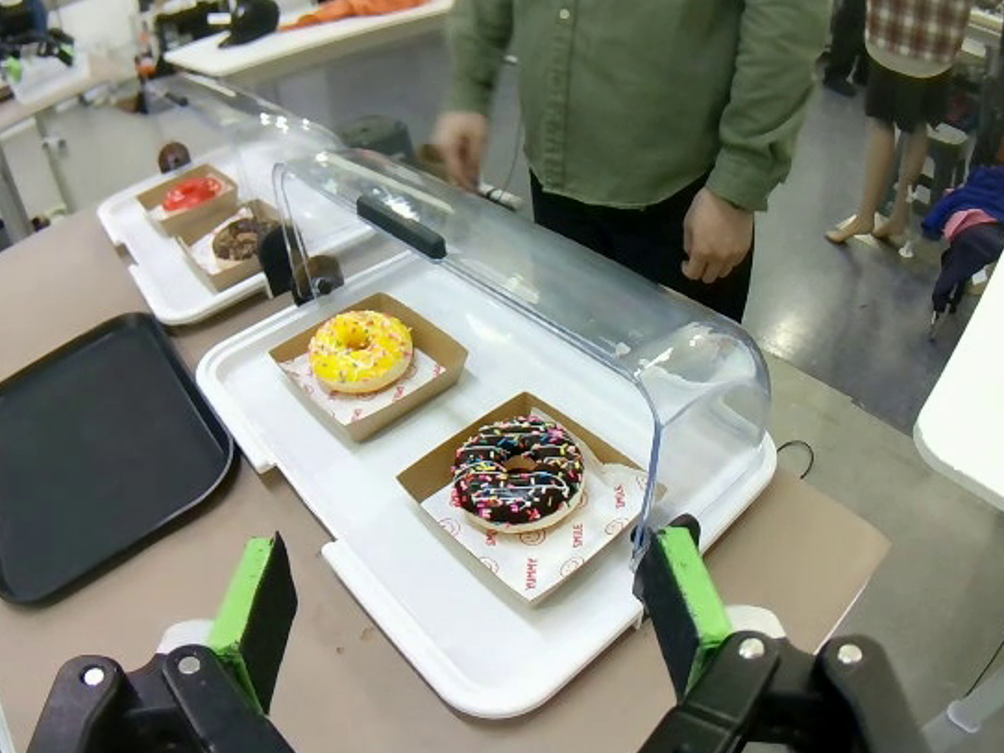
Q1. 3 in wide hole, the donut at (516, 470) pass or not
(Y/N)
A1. N

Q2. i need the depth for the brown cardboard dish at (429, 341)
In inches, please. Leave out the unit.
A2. 23.8

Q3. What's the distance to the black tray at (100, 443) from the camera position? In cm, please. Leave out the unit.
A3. 55.6

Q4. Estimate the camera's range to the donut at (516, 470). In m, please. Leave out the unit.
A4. 0.455

